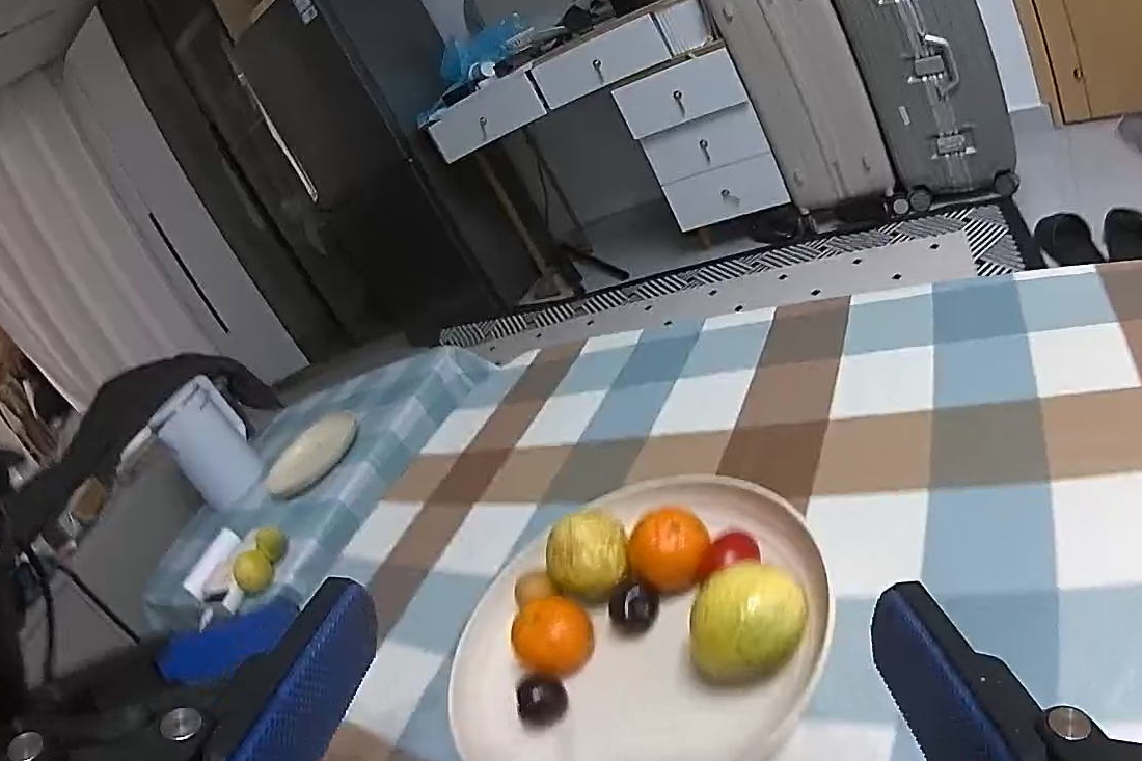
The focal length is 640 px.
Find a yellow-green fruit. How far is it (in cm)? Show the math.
Position in the image: (748, 619)
Edges: (689, 621), (806, 621)
Size in the image = 806 - 689 = 117 px
Actual size ≈ 4.8 cm
Distance from the camera = focal length * actual size / size in the image = 640 * 4.8 / 117 = 26.3 cm
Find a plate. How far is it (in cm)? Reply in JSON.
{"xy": [649, 745], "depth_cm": 25.6}
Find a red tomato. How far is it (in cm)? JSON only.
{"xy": [736, 544], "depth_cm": 29.8}
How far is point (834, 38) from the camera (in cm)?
131.4
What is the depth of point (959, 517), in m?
0.277
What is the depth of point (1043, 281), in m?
0.377
